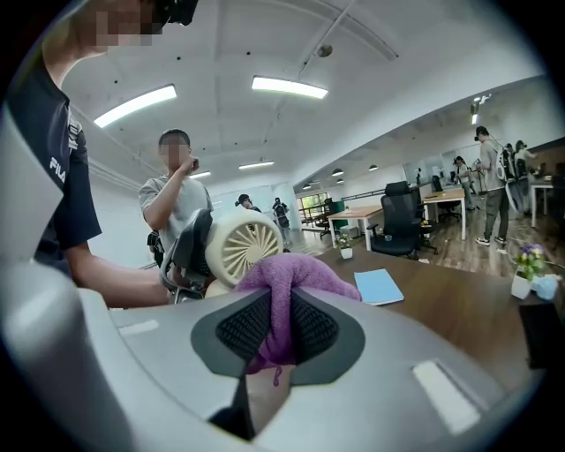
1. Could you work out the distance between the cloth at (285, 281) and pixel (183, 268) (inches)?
4.8 in
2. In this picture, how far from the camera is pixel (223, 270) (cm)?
9.4 cm
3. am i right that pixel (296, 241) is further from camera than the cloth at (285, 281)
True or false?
true
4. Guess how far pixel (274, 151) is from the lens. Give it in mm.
5056 mm
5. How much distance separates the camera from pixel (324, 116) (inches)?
119.3 in
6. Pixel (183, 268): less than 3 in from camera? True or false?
false
